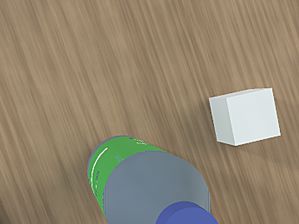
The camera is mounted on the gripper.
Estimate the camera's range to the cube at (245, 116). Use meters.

0.393 m

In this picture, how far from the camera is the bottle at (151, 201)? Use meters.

0.239 m

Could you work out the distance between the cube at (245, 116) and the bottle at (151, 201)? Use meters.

0.180 m

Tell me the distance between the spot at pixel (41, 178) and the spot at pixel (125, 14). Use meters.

0.171 m

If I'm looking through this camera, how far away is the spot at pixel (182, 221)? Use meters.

0.212 m

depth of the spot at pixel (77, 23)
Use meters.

0.401 m

